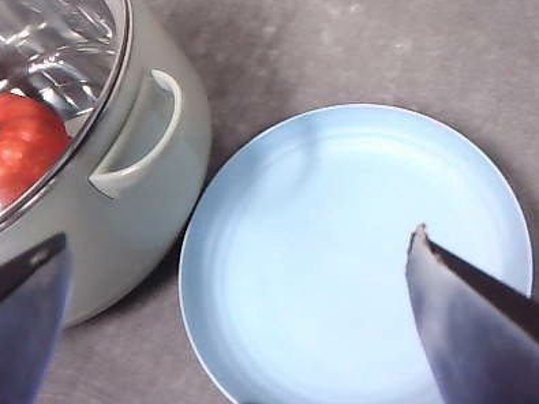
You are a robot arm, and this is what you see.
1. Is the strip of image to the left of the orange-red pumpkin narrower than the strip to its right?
yes
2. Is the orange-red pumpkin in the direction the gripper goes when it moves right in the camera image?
no
